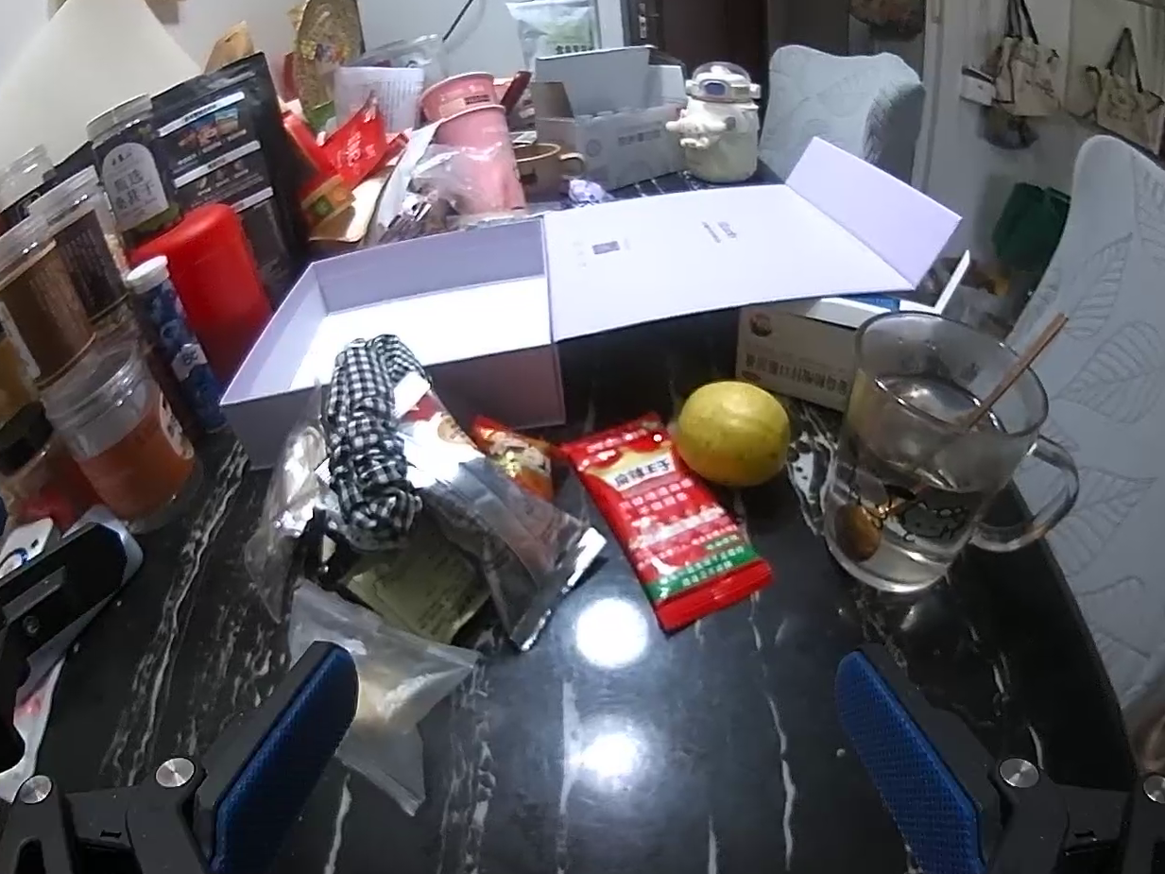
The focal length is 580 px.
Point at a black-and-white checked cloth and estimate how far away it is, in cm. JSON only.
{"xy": [369, 436], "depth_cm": 21.2}
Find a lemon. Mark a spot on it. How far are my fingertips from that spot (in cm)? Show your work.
Where the fingertips would meet: at (602, 635), depth ≈ 12.9 cm
Lemon: at (733, 436), depth ≈ 27.6 cm
Forward = object depth − fingertip depth = 27.6 − 12.9 = 14.7 cm
Right of the fingertips ≈ 6.5 cm
Down from the fingertips ≈ -5.5 cm
Distance = √(forward² + right² + down²) = √(14.7² + 6.5² + (-5.5)²) = 17.0 cm
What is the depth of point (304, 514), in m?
0.251
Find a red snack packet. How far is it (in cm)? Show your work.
Pixel: (667, 511)
Opposite edges: (619, 541), (708, 489)
Size in the image = √((708 − 619)² + (541 − 489)²) = 103 px
Real size ≈ 5.4 cm
Depth = focal length × real size ÷ size in the image = 580 × 5.4 ÷ 103 = 30.4 cm
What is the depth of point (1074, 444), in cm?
42.0
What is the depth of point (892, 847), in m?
0.170
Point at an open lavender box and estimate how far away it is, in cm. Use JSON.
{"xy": [412, 322], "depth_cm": 46.9}
